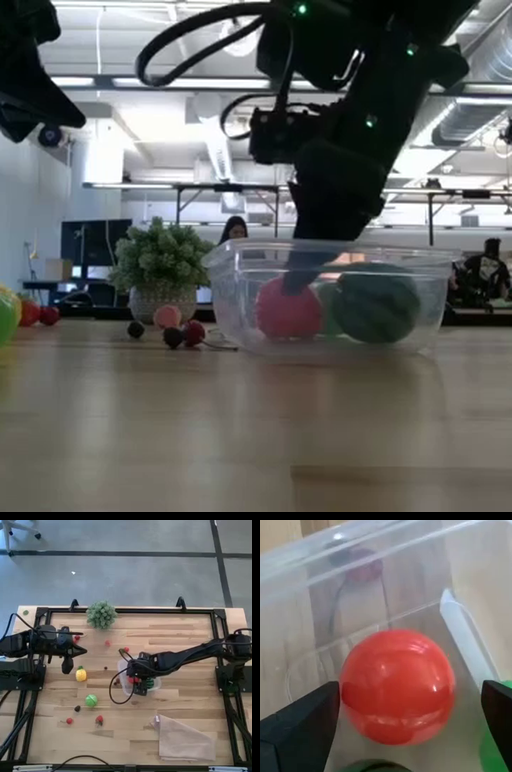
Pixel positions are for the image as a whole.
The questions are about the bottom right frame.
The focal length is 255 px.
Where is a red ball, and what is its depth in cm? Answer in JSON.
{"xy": [397, 685], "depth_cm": 10.4}
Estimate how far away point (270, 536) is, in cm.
15.6
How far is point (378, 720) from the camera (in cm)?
10.4
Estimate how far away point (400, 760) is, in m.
0.146
